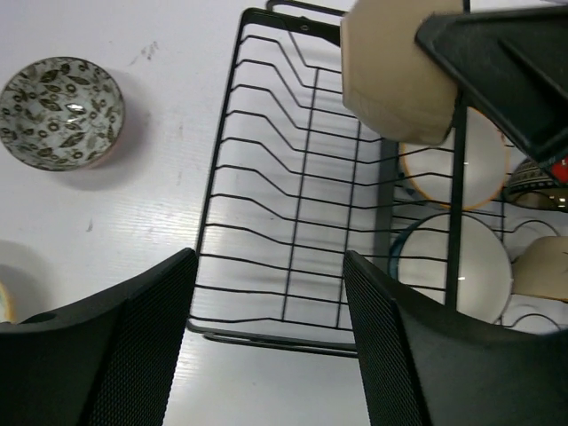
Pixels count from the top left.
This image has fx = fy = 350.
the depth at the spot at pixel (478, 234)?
0.328 m or so.
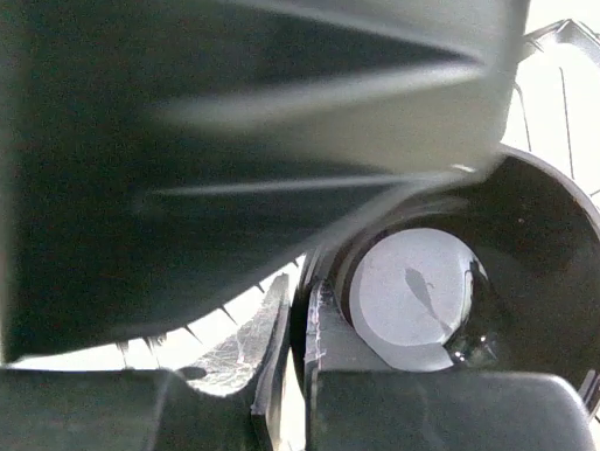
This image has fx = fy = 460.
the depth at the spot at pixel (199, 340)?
0.250 m or so.
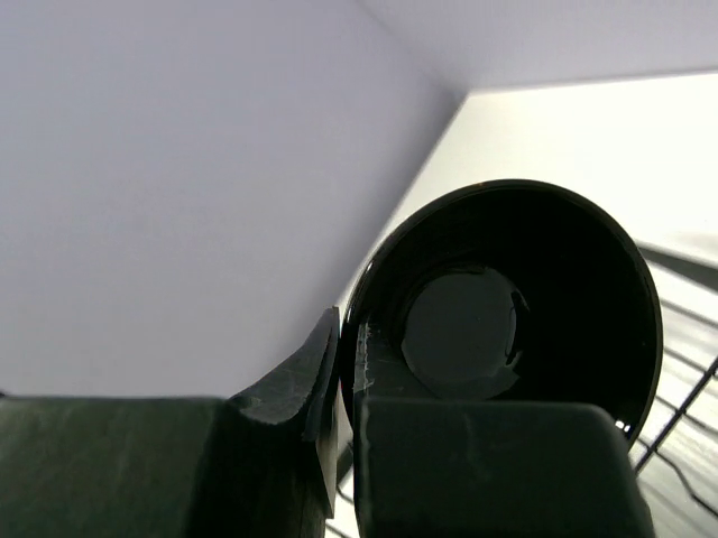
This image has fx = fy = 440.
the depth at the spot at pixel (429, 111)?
0.695 m or so.
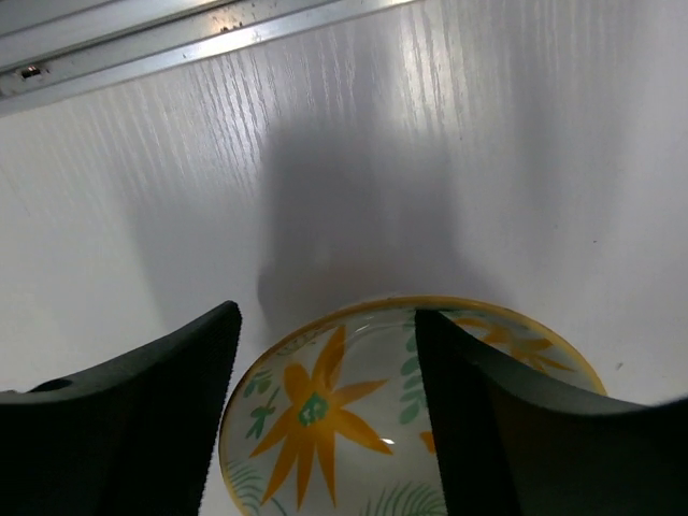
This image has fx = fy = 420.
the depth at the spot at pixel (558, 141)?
0.144 m or so.
